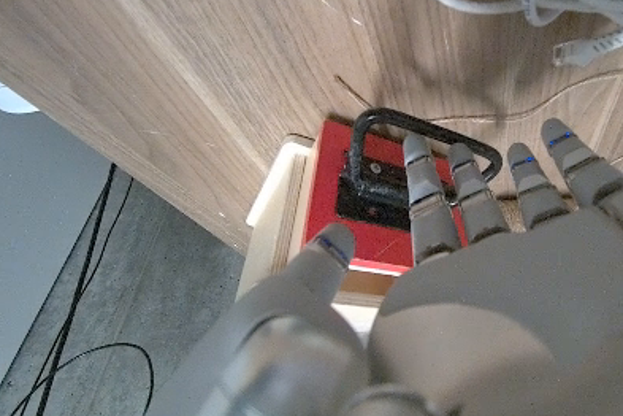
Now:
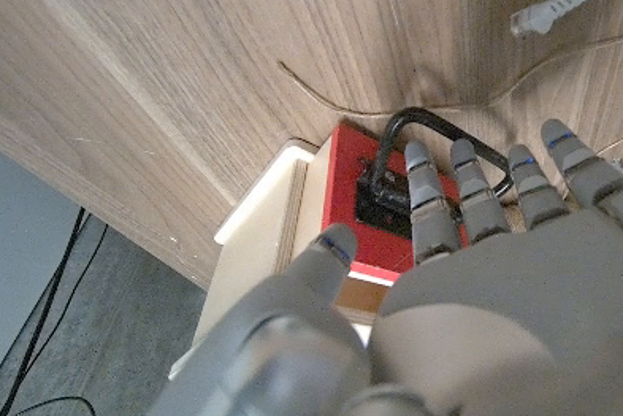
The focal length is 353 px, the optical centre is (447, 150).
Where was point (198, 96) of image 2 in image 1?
[260, 100]
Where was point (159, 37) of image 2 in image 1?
[231, 52]
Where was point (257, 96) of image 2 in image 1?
[312, 102]
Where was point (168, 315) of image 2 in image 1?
[194, 265]
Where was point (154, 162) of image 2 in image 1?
[213, 152]
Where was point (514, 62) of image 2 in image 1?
[550, 82]
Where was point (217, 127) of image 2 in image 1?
[274, 127]
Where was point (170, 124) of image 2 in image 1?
[231, 122]
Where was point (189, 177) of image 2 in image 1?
[243, 165]
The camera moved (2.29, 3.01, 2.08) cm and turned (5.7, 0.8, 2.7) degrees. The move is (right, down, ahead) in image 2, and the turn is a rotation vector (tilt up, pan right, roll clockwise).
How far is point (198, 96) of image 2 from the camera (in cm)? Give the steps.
Match in image 1: (260, 100)
Lens distortion: small
Corrected for the turn = (260, 100) rotated by (-5.7, -0.8, -2.7) degrees = (254, 144)
Shift in x = 254 - 198 = 56 px
Pixels from centre = 254 - 447 = -193 px
Depth = (focal length * move right - pixels from centre * move ahead) / shift = (353 * 2.29 - (-193) * 2.08) / 56 = (808.37 - (-401.44)) / 56 = 1209.81 / 56 = 21.6 cm
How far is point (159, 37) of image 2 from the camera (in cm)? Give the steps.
Match in image 1: (231, 52)
Lens distortion: small, but non-square pixels can throw off triangulation
Depth ≈ 19.1 cm
